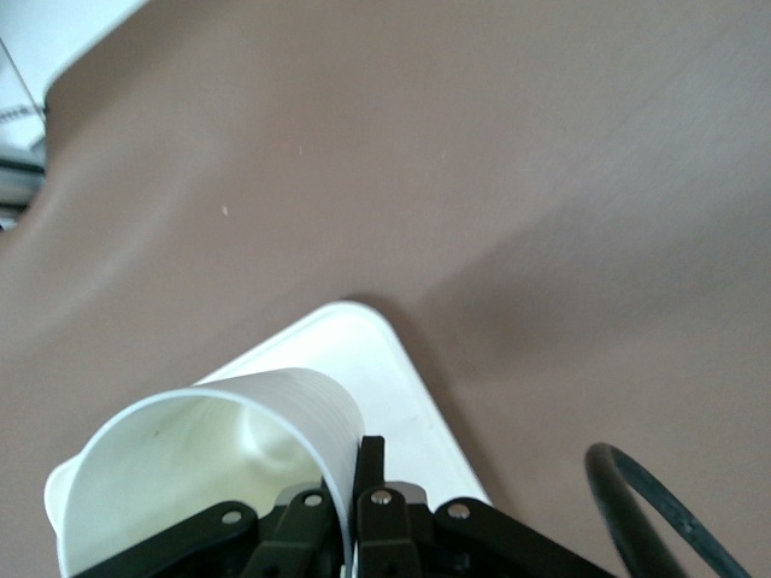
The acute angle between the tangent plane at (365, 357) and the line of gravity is 87°.
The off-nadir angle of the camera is 16°.
